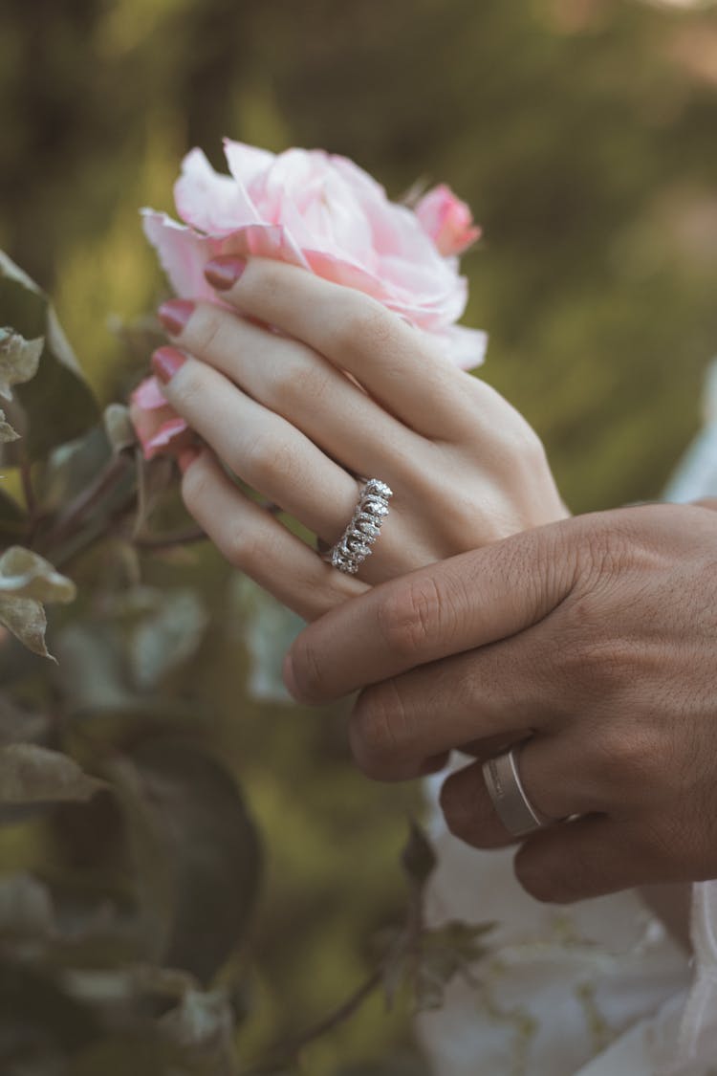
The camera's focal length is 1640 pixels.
[INFO] viewer distance to the pink rose at (317,233) (mm): 372
